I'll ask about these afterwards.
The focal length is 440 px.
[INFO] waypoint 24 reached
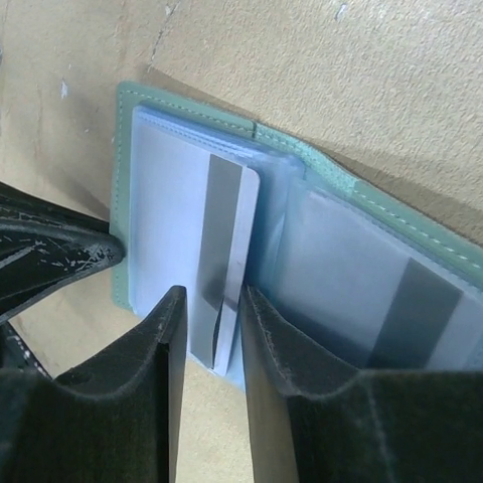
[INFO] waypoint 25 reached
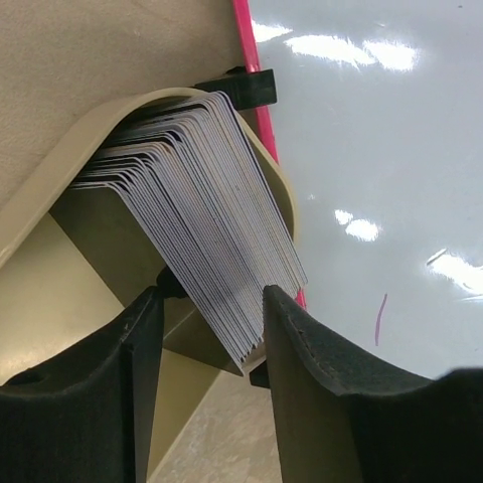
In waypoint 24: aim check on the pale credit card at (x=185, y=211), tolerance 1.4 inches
Yes
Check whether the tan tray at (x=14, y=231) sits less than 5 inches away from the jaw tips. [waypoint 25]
Yes
